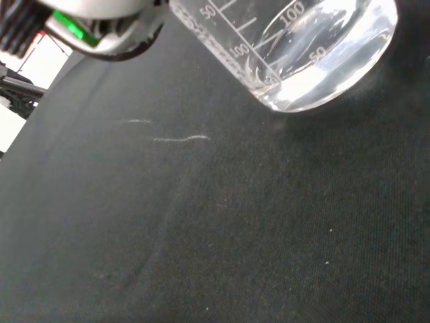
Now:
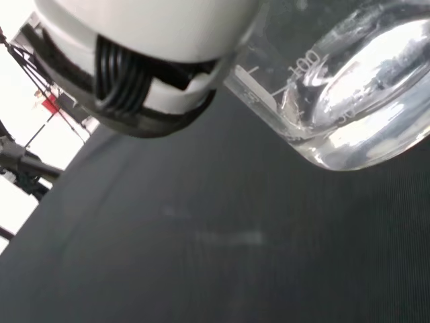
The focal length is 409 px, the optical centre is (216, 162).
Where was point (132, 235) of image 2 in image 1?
[103, 148]
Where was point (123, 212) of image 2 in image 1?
[96, 128]
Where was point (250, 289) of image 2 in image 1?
[192, 186]
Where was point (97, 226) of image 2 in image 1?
[74, 141]
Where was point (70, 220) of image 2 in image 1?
[52, 137]
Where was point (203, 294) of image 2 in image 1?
[156, 193]
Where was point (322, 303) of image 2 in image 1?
[244, 192]
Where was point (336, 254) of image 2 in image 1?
[262, 150]
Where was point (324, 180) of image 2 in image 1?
hidden
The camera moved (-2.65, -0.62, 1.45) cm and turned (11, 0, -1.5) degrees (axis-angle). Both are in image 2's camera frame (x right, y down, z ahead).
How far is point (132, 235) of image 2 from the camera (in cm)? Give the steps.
Same point in image 1: (103, 148)
Lens distortion: small
With the camera's turn undone = (103, 148) rotated by (-11, 0, 1.5) degrees = (101, 224)
Shift in x = 101 − 132 = -31 px
Pixels from centre = 101 − 216 = -115 px
Depth = (focal length × move right − pixels from centre × move ahead) / shift = (409 × (-2.65) − (-115) × 1.45) / (-31) = (-1083.85 − (-166.75)) / (-31) = -917.1 / (-31) = 29.6 cm
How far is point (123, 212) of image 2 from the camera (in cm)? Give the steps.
Same point in image 1: (96, 128)
Lens distortion: small
With the camera's turn undone = (96, 128) rotated by (-11, 0, 1.5) degrees = (96, 204)
Shift in x = 96 − 123 = -27 px
Pixels from centre = 96 − 216 = -120 px
Depth = (focal length × move right − pixels from centre × move ahead) / shift = (409 × (-2.65) − (-120) × 1.45) / (-27) = (-1083.85 − (-174)) / (-27) = -909.85 / (-27) = 33.7 cm
